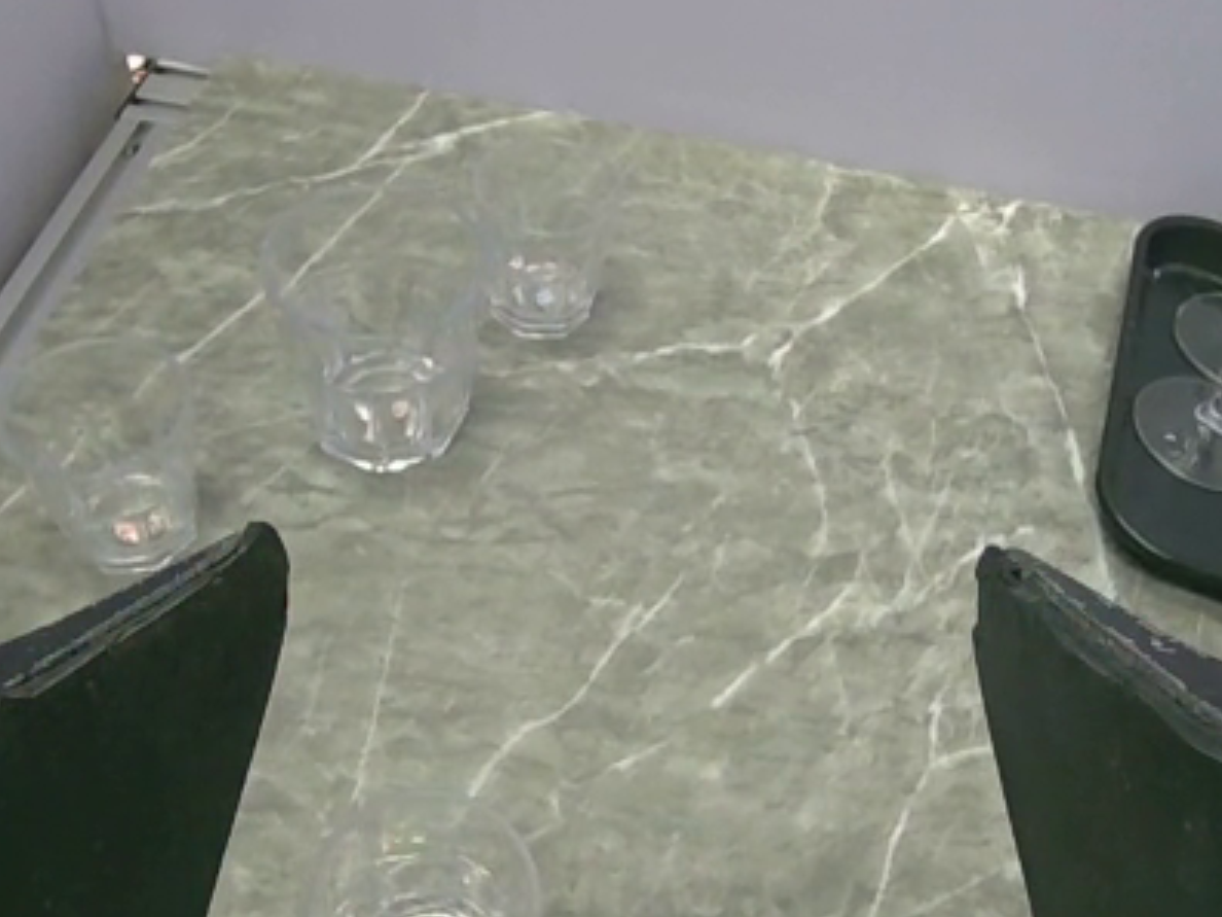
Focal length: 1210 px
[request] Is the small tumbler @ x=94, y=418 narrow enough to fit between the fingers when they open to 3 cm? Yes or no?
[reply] No
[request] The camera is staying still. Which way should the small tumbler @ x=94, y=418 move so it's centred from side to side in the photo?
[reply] right
